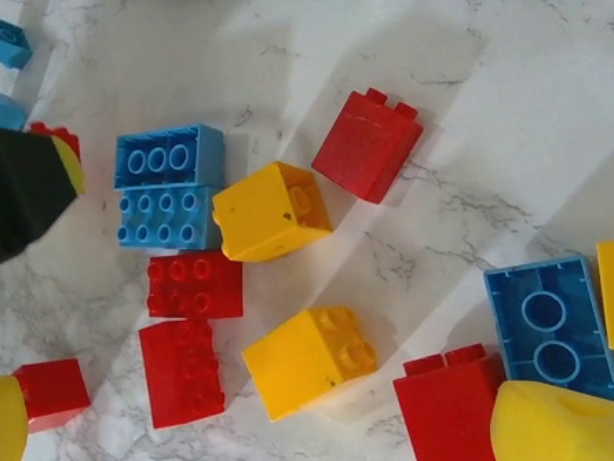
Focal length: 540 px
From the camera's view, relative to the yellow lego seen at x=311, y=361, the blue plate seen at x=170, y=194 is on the left.
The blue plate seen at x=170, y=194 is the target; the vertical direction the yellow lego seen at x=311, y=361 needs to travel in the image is up.
